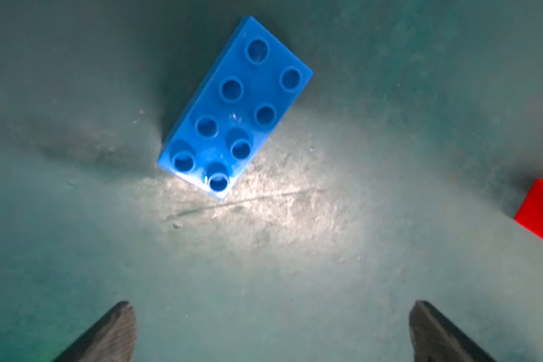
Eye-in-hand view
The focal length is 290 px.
**Question:** Planning a pinch grasp on the blue brick: how wide is it in cm? No need to be exact.
**Answer:** 3 cm

**Question:** Report the depth value at the blue brick. Report lengths in cm. No need to be exact.
**Answer:** 11 cm

**Question:** how far apart the counter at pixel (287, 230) and the blue brick at pixel (235, 103)
Report lengths in cm. No need to be exact.
**Answer:** 8 cm

**Question:** Estimate the physical length of the blue brick from the picture. Report lengths in cm. No need to be exact.
**Answer:** 6 cm

**Question:** distance camera the counter
Report lengths in cm. No need to be exact.
**Answer:** 16 cm

